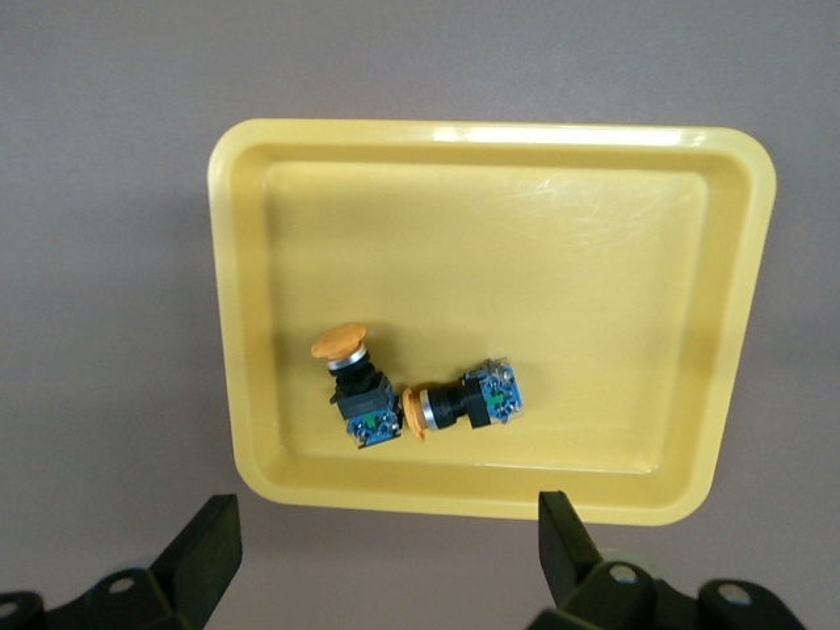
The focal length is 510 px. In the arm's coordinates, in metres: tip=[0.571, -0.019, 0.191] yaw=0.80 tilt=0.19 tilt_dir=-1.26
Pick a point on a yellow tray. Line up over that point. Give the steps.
Yellow tray: pixel (587, 255)
Spot straight below the gripper: (429, 325)
Error right in the image ≈ 0.103 m
Error up in the image ≈ 0.049 m
Image right, in the arm's axes = (cos(yaw), sin(yaw)) = (cos(0.80), sin(0.80)) = (0.697, 0.717)
Image up, in the arm's axes = (-sin(yaw), cos(yaw)) = (-0.717, 0.697)
Move = error right · image right + error up · image up = 0.103 · (0.697, 0.717) + 0.049 · (-0.717, 0.697) = (0.037, 0.108) m
Target = tip + move = (0.571, -0.019) + (0.037, 0.108) = (0.608, 0.089) m
Distance to move = √(0.037² + 0.108²) = 0.114 m
Already lined up (within 0.02 m)? 0.114 ≥ 0.02, so no
